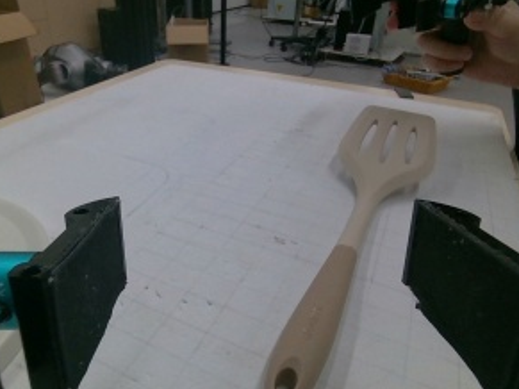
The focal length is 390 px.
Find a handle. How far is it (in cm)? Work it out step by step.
Location: (309, 332)
Opposite edges: (289, 318), (333, 340)
Size in pixels = √((333 - 289)² + (340 - 318)²) = 49 px
Physical size ≈ 2.3 cm
Distance = focal length · physical size / size in pixels = 390 · 2.3 / 49 = 18.3 cm
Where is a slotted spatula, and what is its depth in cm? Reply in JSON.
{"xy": [387, 145], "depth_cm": 35.2}
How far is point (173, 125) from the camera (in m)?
0.439
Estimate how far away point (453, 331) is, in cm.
8.1
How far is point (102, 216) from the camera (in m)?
0.089
